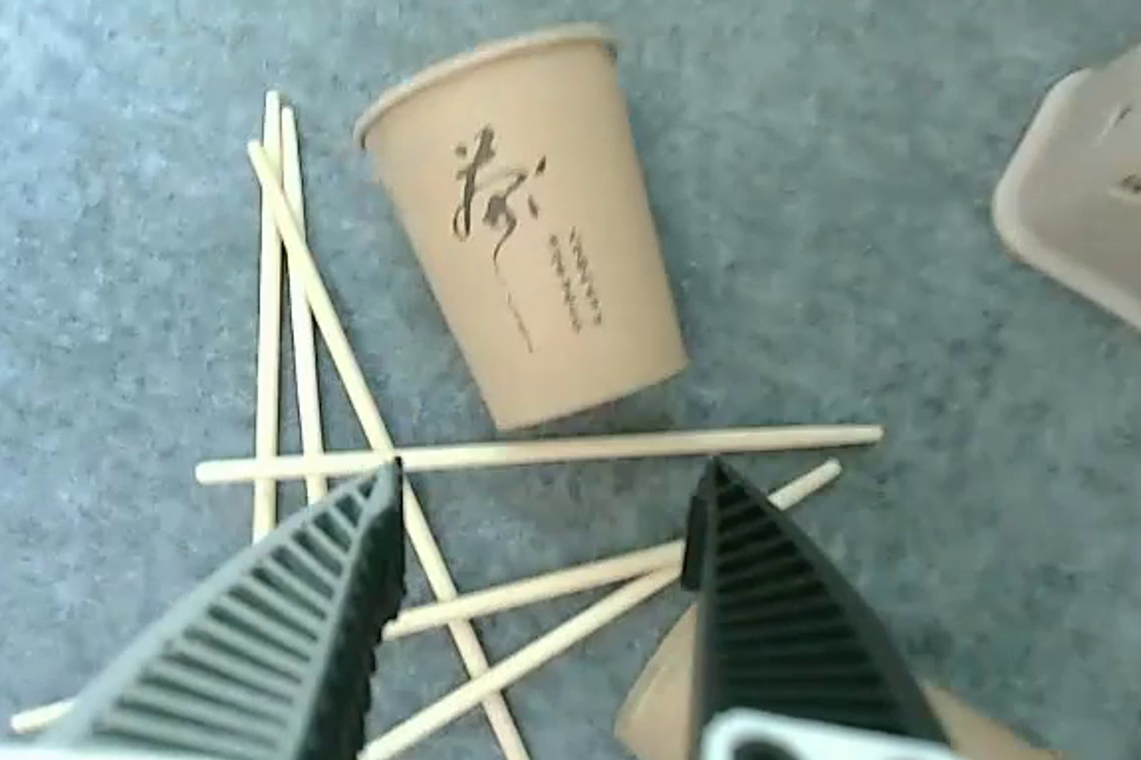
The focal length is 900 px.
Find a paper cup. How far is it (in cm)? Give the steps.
Position in the image: (503, 157)
Edge pixels: (472, 53), (585, 406)
Apparent size = sqrt((585 - 472)^2 + (406 - 53)^2) = 371 px
True size ≈ 7.4 cm
Depth = focal length * true size / apparent size = 900 * 7.4 / 371 = 18.0 cm
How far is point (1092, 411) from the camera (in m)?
0.243
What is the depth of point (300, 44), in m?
0.231
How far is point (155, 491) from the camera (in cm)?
22.2
